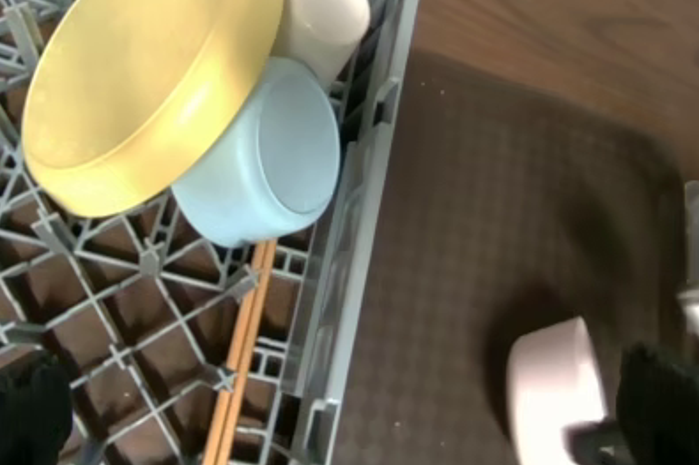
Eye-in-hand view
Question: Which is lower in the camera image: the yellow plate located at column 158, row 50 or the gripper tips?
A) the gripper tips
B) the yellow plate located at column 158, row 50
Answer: A

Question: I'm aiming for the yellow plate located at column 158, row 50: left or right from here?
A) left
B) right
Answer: A

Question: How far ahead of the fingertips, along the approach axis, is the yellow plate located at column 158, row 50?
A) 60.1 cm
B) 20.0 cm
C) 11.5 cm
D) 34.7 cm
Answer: B

